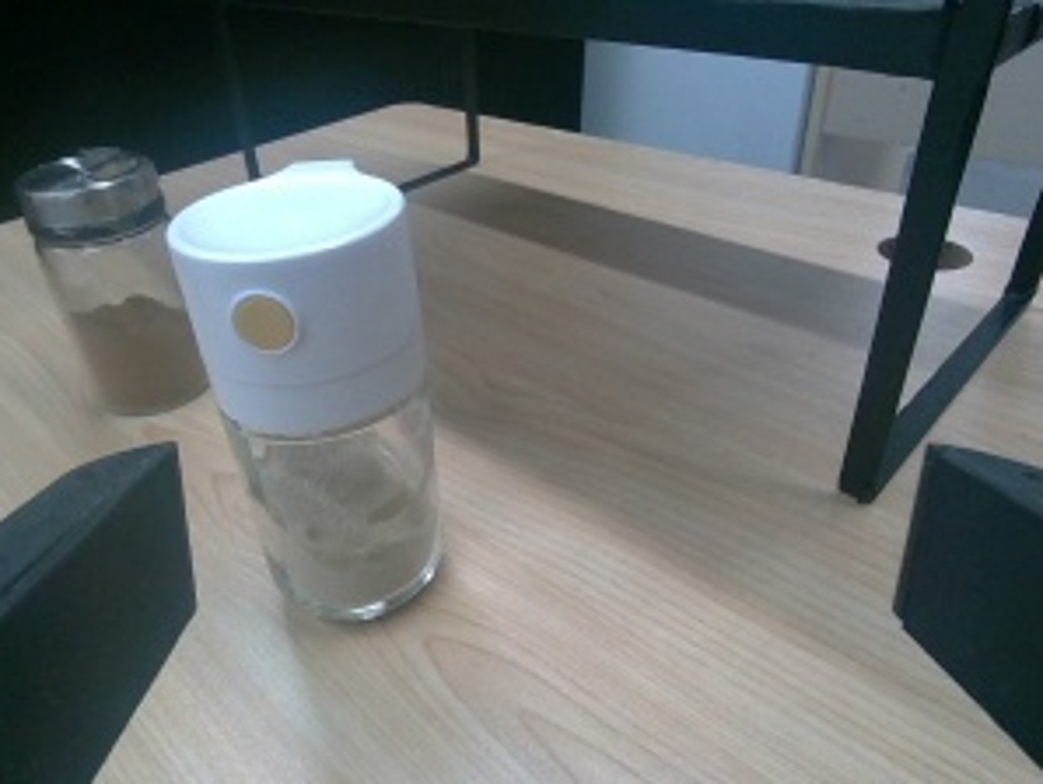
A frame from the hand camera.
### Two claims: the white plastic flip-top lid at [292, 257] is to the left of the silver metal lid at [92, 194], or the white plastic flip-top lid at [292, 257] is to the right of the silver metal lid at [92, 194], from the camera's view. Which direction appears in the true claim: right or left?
right

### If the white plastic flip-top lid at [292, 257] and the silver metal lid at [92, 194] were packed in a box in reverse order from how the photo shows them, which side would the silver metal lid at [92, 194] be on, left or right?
right

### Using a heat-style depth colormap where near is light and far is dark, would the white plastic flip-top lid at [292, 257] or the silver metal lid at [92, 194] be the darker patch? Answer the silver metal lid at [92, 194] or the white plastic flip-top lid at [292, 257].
the silver metal lid

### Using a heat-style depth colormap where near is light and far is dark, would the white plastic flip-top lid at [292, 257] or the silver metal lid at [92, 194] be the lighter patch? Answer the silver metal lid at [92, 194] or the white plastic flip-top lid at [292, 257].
the white plastic flip-top lid

